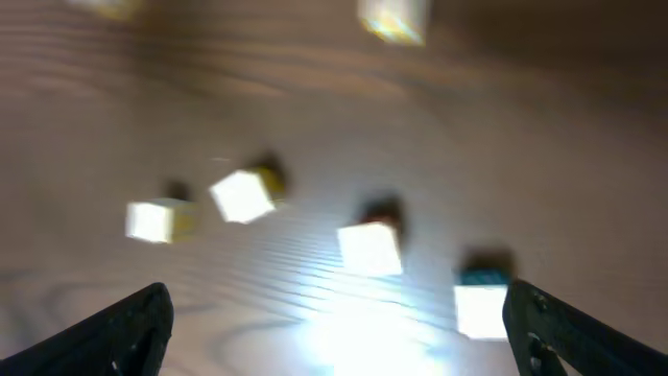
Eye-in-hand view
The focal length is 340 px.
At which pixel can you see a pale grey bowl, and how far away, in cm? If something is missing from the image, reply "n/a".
n/a
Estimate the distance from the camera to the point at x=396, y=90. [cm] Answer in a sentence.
In this image, the depth of the point at x=396, y=90 is roughly 24.3 centimeters.
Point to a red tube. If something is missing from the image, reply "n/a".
n/a
